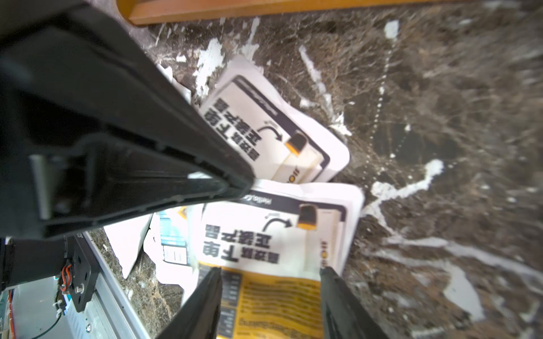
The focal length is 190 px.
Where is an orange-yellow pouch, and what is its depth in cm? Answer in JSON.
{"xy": [273, 235], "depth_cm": 10.7}
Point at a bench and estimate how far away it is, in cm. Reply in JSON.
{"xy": [441, 102], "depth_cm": 9.8}
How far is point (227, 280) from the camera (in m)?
0.104
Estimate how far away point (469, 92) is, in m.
0.093
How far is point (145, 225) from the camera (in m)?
0.203
